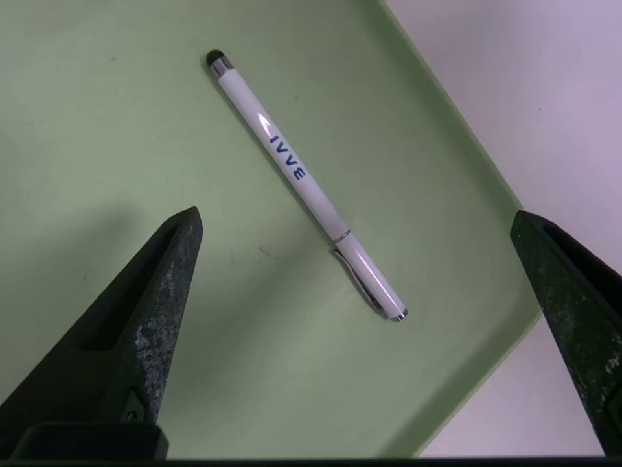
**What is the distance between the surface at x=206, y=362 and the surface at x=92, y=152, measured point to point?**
Around 9.3 centimetres, point to point.

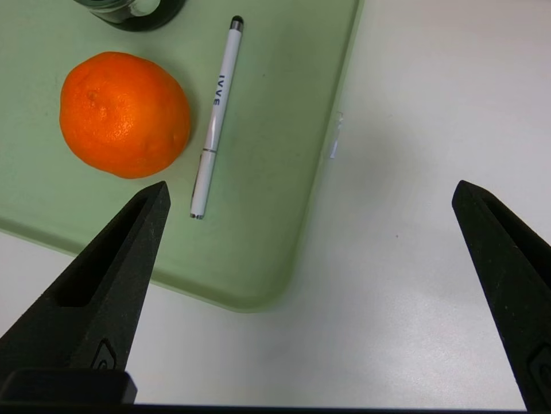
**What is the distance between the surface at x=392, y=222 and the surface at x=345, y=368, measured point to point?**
Around 9.9 centimetres, point to point.

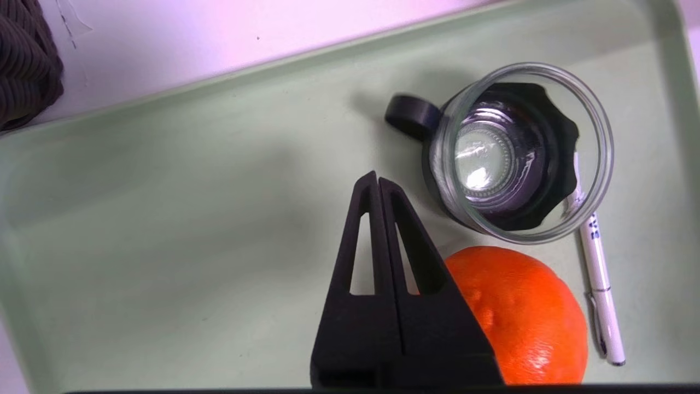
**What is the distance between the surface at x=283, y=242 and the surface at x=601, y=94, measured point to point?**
Around 20.3 centimetres, point to point.

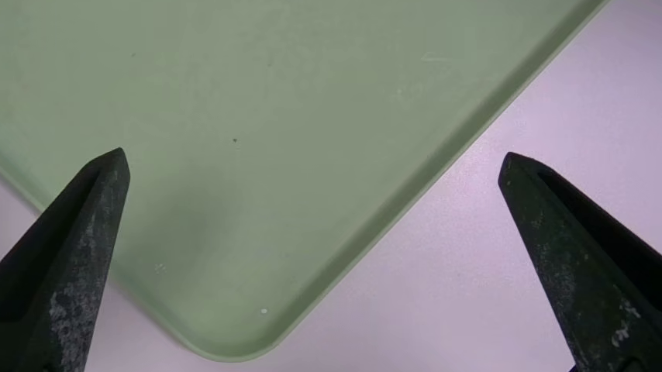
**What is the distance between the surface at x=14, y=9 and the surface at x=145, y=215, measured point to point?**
Around 11.7 centimetres, point to point.

